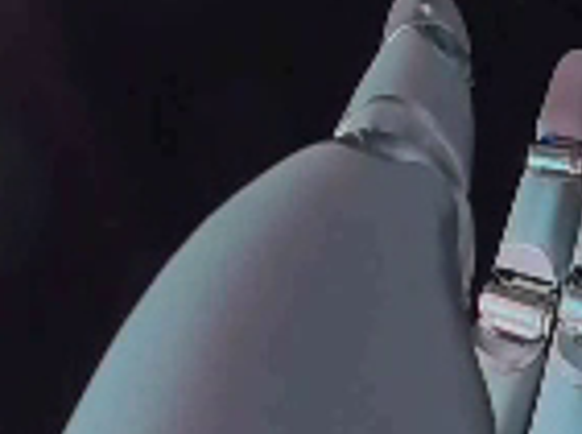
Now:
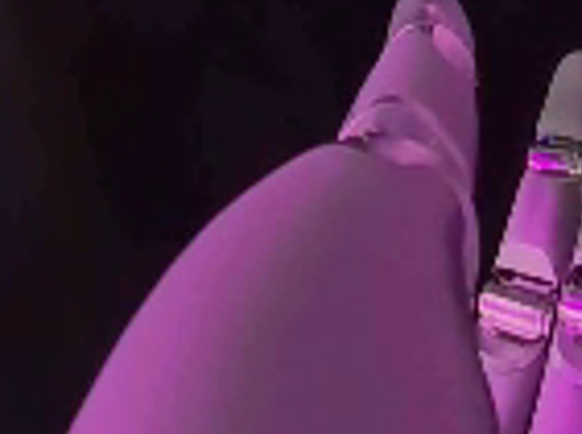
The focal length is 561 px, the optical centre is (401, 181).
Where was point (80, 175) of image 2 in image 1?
[143, 227]
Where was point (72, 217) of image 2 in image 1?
[135, 268]
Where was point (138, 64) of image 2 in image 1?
[199, 115]
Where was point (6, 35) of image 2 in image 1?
[64, 85]
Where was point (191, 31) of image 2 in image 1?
[253, 81]
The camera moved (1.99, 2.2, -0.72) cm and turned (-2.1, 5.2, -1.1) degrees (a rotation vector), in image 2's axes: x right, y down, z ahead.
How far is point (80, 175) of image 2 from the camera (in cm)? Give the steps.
Same point in image 1: (143, 227)
Lens distortion: too large to triangulate
Depth by eye: about 66.8 cm
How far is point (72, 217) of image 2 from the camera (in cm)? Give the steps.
Same point in image 1: (135, 268)
Lens distortion: too large to triangulate
Depth by eye: about 66.0 cm
